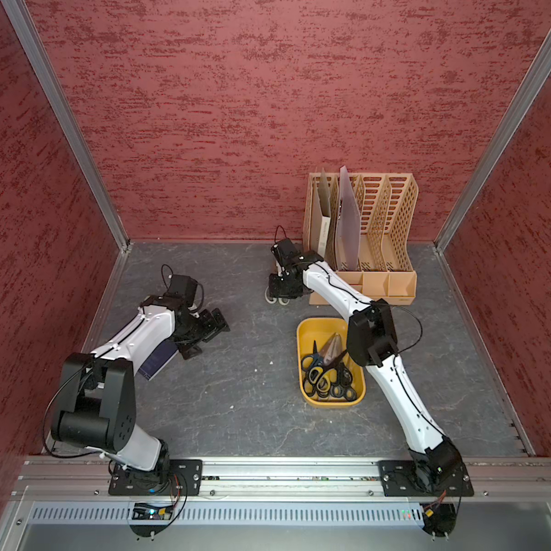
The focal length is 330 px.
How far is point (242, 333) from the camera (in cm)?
100.2
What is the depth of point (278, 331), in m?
1.000
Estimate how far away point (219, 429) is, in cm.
82.6
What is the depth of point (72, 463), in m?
0.785
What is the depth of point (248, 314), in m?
1.042
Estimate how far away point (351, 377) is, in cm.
88.1
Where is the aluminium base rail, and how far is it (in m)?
(240, 476), 0.772 m
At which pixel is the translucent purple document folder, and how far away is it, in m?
(348, 252), 1.190 m
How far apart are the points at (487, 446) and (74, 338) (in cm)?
113.6
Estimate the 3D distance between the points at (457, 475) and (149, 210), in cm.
116.3
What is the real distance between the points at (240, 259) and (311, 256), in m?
0.419
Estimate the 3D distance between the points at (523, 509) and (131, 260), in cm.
130.1
